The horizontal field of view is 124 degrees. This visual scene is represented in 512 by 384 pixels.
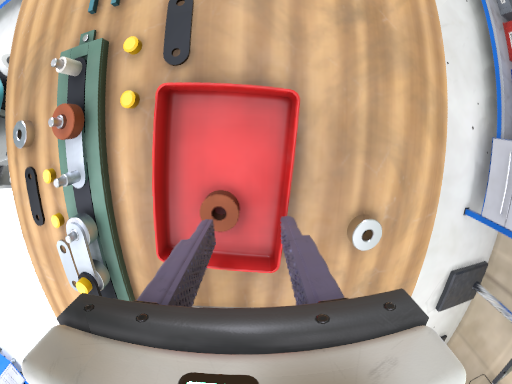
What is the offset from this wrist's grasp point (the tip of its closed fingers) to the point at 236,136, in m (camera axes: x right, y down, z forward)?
(-0.012, -0.089, 0.024)

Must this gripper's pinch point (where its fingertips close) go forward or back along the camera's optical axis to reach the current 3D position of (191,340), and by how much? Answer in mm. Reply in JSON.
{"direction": "back", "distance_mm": 149}

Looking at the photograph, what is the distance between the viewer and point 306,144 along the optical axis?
23.6 cm

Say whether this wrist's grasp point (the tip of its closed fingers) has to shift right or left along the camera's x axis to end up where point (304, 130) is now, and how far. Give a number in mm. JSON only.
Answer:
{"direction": "right", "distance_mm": 57}

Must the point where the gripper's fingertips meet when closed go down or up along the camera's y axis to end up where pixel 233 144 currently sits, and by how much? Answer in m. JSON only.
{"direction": "up", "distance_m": 0.082}

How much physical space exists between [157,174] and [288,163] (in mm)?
126

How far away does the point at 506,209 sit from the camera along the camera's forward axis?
0.82m

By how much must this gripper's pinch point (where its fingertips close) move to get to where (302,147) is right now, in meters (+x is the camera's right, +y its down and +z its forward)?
(0.055, -0.080, 0.031)

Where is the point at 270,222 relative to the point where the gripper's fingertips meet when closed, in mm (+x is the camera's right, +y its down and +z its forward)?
(23, -1, 47)

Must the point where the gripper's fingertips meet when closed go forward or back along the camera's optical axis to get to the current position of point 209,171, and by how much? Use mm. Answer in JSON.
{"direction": "forward", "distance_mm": 32}

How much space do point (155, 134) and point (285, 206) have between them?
13.7cm

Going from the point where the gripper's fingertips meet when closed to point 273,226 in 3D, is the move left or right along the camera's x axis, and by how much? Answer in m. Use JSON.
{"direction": "right", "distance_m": 0.026}

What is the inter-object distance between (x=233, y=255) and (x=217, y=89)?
0.18 m

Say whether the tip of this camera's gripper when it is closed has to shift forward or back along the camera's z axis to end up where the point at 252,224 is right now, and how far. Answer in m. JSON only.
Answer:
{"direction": "forward", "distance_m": 0.047}

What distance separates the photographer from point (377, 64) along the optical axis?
0.21 meters

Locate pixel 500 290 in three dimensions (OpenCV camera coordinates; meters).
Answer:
(2.158, 0.869, 1.131)

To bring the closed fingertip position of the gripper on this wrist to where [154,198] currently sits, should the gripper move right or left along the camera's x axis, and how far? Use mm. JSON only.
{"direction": "left", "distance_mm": 90}

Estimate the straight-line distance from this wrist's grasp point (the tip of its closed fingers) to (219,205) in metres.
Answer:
0.04

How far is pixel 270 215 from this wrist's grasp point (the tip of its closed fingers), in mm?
51

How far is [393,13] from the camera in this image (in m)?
0.19
